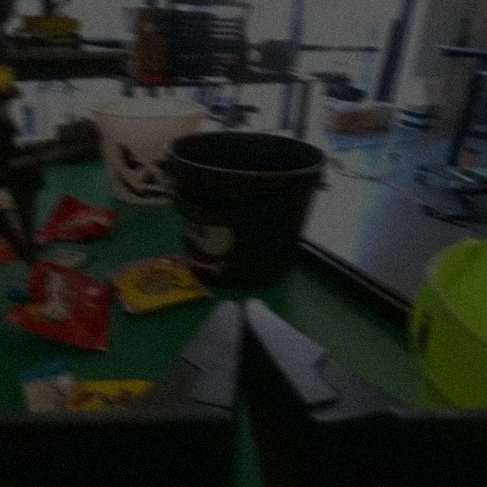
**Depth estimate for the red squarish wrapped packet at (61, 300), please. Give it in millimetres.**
335 millimetres.

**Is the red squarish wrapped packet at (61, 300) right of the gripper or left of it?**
Left.

